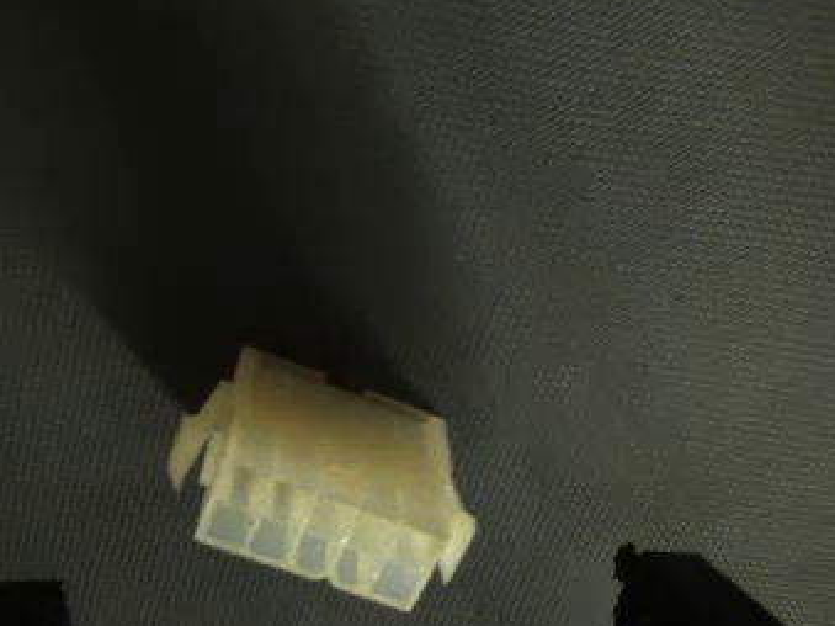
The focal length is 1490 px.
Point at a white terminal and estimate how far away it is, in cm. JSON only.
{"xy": [318, 486], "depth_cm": 14.8}
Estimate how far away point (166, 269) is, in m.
0.157
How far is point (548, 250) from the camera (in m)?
0.157
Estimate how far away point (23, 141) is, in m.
0.151
